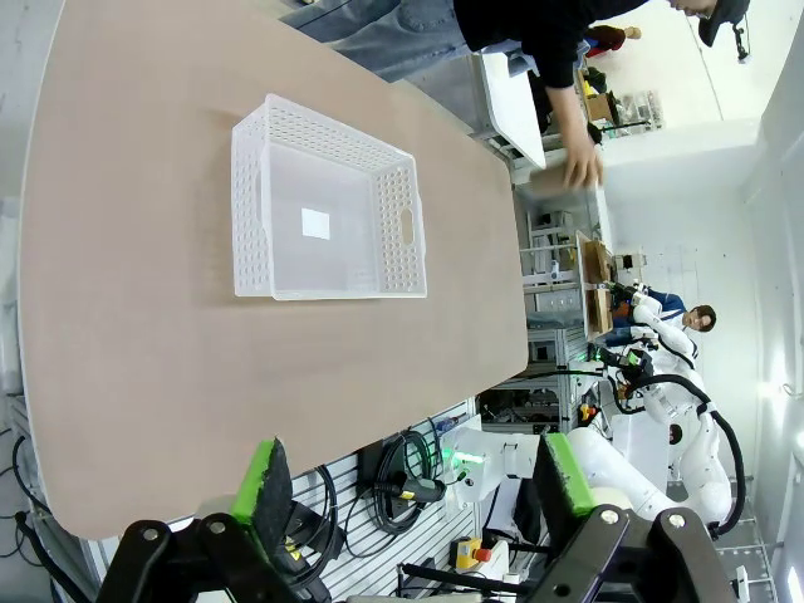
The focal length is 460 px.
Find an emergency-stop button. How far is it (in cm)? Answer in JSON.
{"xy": [472, 548], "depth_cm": 108.9}
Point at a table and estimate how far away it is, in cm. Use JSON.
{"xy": [138, 328], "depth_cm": 36.4}
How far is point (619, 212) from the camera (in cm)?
442.1
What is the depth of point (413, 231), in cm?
65.7
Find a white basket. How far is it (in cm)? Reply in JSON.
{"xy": [325, 201], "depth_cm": 58.9}
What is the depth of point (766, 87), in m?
3.143
